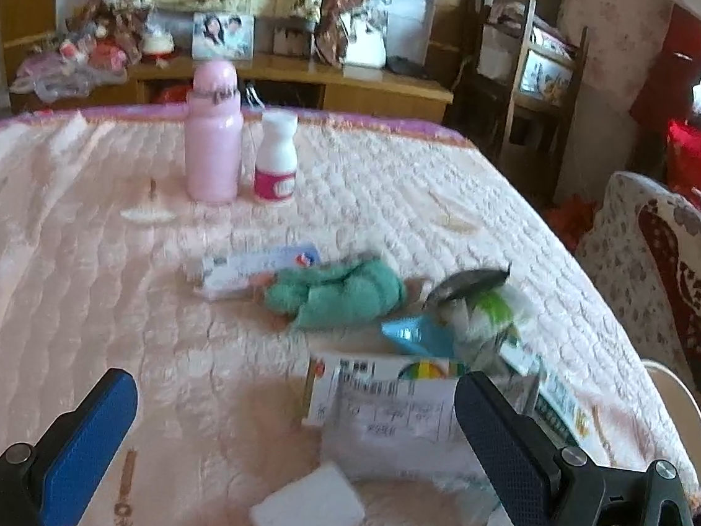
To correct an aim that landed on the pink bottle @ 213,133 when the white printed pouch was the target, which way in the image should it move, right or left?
Right.
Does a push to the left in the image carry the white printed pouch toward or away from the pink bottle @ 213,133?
Toward.
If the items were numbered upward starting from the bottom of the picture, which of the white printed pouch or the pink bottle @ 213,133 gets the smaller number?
The white printed pouch.
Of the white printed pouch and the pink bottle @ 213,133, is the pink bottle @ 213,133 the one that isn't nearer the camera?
Yes.
